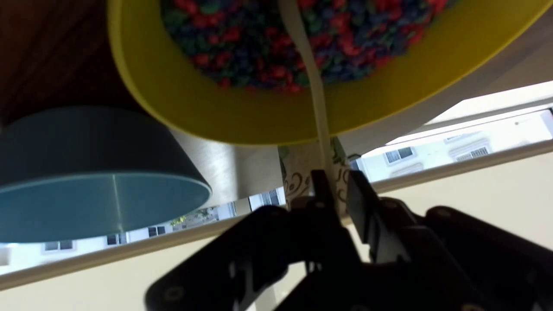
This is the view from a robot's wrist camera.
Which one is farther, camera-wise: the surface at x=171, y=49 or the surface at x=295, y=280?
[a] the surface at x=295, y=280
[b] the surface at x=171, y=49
a

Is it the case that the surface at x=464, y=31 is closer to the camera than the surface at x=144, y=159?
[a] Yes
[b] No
a

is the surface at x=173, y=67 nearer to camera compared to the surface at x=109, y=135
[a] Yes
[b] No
a

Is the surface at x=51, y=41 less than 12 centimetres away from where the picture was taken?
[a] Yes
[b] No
b

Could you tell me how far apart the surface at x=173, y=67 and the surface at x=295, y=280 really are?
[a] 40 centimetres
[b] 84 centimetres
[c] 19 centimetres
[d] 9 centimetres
b

